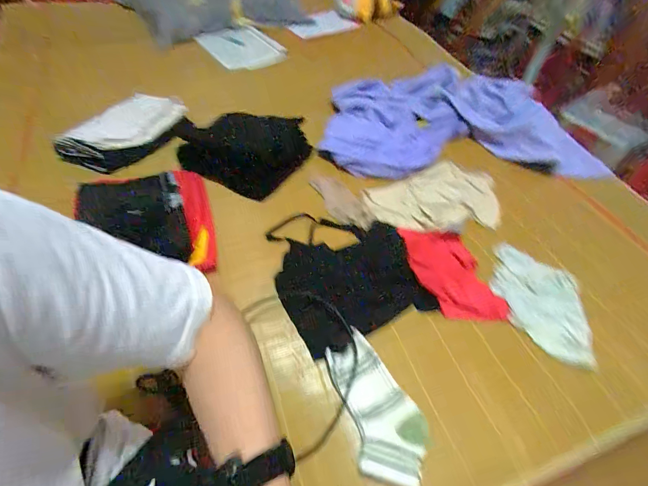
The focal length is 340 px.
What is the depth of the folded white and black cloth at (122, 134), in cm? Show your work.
Edge pixels: (67, 162), (181, 101)
Actual span ≈ 29.6 cm
Apparent span = sqrt((181 - 67)^2 + (162 - 101)^2) = 129 px
Distance from the camera = focal length * actual span / apparent span = 340 * 29.6 / 129 = 78.0 cm
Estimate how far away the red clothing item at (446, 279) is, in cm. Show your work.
Edge pixels: (396, 228), (507, 319)
Actual span ≈ 25.5 cm
Apparent span = sqrt((507 - 396)^2 + (319 - 228)^2) = 144 px
Distance from the camera = focal length * actual span / apparent span = 340 * 25.5 / 144 = 60.2 cm
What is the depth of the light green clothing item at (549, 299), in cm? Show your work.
Edge pixels: (492, 275), (596, 364)
Actual span ≈ 24.0 cm
Apparent span = sqrt((596 - 492)^2 + (364 - 275)^2) = 137 px
Distance from the camera = focal length * actual span / apparent span = 340 * 24.0 / 137 = 59.6 cm
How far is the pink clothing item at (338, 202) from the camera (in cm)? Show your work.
Edge pixels: (311, 178), (368, 227)
Actual span ≈ 16.1 cm
Apparent span = sqrt((368 - 311)^2 + (227 - 178)^2) = 75 px
Distance from the camera = focal length * actual span / apparent span = 340 * 16.1 / 75 = 73.0 cm
